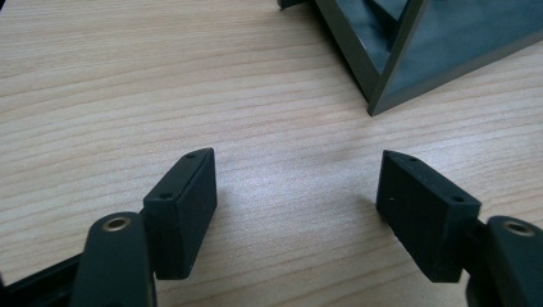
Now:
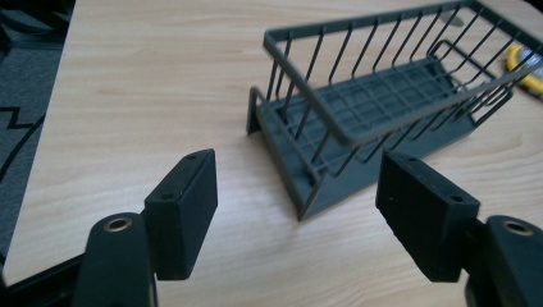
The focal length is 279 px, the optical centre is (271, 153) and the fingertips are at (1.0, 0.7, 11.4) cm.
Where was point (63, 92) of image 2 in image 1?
out of view
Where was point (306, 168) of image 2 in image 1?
[383, 17]
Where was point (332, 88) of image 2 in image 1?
out of view
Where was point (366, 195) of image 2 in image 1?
[481, 76]
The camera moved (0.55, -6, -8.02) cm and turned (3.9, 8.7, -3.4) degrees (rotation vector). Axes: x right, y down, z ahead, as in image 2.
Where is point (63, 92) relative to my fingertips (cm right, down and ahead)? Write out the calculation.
Same point in image 1: out of view, so can't triangulate
Estimated depth ≈ 24.7 cm
Right of the camera ≈ -18.7 cm
Down from the camera ≈ -5.5 cm
Offset = (right, down, depth) - fingertips = (-18.7, -5.5, 24.7) - (1.0, 0.7, 11.4) = (-19.7, -6.2, 13.3) cm
Between the fingers? no
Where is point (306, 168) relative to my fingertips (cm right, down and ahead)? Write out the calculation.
Same point in image 1: (383, 17)
Lens distortion: small
With the camera's turn undone = (383, 17) rotated by (-3.9, -8.7, 3.4) degrees = (340, 51)
Parallax in y = 51 - 168 = -117 px
Pixels from centre = 51 - 153 = -102 px
Depth = (focal length * move down - pixels from centre * move ahead) / parallax = (279 * (-6) - (-102) * (-8.02)) / (-117) = (-1674 - 818.04) / (-117) = -2492.04 / (-117) = 21.3 cm
Right of the camera = (x - centre x) * depth / focal length = (306 - 271) * 21.3 / 279 = 2.7 cm
Down from the camera = (y - centre y) * depth / focal length = (168 - 153) * 21.3 / 279 = 1.1 cm
Offset = (right, down, depth) - fingertips = (2.7, 1.1, 21.3) - (1.0, 0.7, 11.4) = (1.7, 0.4, 9.9) cm
Between the fingers? no
